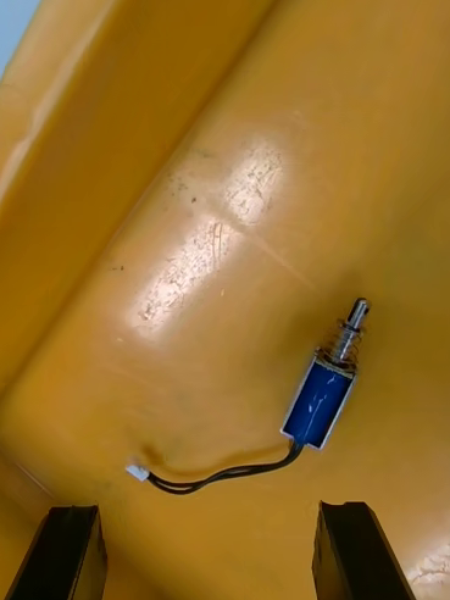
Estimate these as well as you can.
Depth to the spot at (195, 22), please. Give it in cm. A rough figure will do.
Approx. 12 cm
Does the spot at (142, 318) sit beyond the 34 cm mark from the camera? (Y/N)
N
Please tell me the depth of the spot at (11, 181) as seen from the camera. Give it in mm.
Approx. 111 mm
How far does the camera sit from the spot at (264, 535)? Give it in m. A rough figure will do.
Approx. 0.19 m
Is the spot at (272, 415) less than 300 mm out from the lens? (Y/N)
Y
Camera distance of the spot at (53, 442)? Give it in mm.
Approx. 207 mm
